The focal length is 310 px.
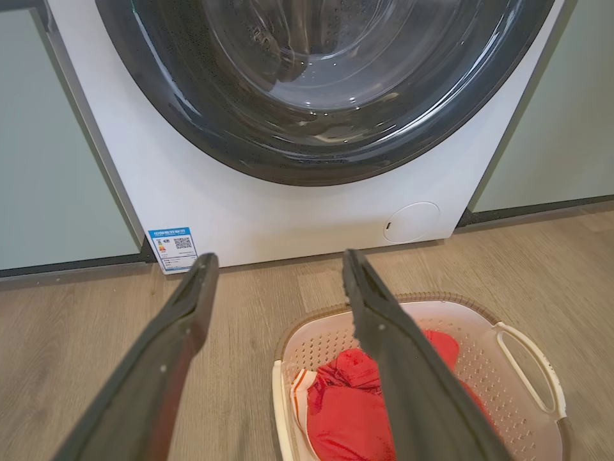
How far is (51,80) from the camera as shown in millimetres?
326

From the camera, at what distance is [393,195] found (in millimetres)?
561

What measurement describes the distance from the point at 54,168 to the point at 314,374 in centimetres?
46.4

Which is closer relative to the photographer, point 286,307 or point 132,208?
point 132,208

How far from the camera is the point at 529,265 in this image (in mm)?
694

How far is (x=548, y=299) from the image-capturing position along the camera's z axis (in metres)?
0.634

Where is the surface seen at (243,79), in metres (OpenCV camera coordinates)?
(-0.078, -0.185, 0.374)

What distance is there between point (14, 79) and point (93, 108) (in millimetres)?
84

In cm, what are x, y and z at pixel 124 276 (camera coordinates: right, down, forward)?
(-37.6, 9.6, 62.3)

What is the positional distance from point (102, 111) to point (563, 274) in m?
0.888

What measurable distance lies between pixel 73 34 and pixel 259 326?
0.484 metres

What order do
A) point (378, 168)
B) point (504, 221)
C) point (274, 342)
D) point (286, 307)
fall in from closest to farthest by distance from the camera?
point (378, 168) < point (274, 342) < point (286, 307) < point (504, 221)

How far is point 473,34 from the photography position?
361mm

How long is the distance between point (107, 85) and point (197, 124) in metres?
0.108

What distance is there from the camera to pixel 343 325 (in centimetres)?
44.3

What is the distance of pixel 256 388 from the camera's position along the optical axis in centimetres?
48.5

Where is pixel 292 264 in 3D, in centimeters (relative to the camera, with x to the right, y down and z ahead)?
(-3.1, 7.2, 66.2)

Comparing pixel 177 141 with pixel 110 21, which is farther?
pixel 177 141

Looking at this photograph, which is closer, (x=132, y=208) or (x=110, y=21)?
(x=110, y=21)

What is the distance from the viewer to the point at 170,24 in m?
0.303

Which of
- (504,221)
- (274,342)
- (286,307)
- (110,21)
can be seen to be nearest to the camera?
(110,21)

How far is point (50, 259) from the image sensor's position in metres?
0.524

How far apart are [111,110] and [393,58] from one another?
14.10 inches
